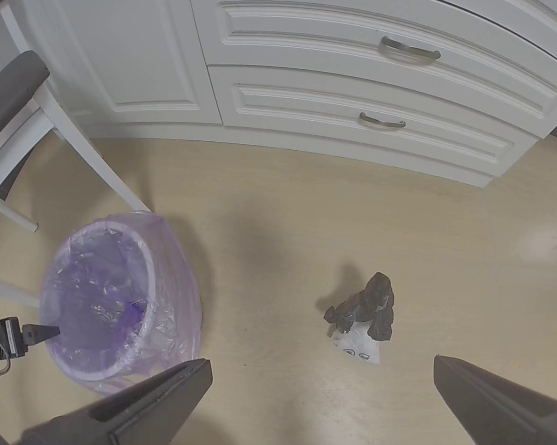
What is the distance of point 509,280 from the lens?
469 mm

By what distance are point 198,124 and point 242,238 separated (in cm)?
35.8

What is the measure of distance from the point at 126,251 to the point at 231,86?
16.11 inches

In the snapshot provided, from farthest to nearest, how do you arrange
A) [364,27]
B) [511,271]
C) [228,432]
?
[511,271] > [228,432] > [364,27]

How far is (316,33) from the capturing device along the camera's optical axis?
0.37 metres

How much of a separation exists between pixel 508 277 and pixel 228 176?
0.83 metres

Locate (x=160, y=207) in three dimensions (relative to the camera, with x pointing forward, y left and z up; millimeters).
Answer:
(638, 320, 43)

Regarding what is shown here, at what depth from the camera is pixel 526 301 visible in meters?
0.43

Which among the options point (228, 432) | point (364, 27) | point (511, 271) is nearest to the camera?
point (364, 27)

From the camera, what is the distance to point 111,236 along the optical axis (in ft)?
1.17

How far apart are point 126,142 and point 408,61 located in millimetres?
859

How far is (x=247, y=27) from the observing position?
388 mm

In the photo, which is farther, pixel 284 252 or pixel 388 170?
pixel 388 170

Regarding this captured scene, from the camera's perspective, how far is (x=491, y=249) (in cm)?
51.4

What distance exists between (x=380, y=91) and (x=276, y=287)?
0.47 metres

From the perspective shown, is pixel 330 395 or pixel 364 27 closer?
pixel 364 27

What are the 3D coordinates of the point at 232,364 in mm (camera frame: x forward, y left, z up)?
(454, 102, -289)

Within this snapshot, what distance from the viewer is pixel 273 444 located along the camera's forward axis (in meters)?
0.37

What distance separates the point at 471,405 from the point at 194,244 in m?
0.59

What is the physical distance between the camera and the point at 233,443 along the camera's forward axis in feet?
1.24

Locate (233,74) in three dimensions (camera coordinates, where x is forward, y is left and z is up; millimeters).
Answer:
(491, 106, 322)

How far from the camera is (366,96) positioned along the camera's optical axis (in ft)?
1.53

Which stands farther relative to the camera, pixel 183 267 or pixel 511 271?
pixel 511 271
